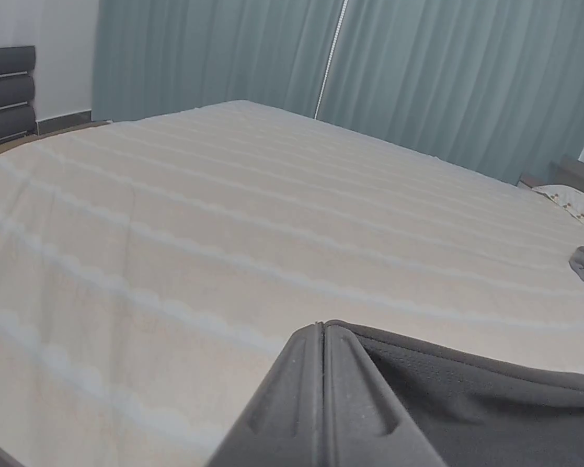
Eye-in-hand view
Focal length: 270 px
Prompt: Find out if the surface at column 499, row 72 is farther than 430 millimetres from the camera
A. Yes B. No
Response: A

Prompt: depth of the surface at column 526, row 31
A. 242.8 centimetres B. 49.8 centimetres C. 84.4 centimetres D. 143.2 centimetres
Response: C

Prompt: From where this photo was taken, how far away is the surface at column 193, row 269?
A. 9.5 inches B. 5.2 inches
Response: A

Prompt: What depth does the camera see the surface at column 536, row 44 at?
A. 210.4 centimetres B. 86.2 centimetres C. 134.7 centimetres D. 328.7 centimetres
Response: B

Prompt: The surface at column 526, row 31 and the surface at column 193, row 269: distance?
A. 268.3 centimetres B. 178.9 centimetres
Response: B

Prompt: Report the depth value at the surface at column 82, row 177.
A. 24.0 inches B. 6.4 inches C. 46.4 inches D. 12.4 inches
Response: D

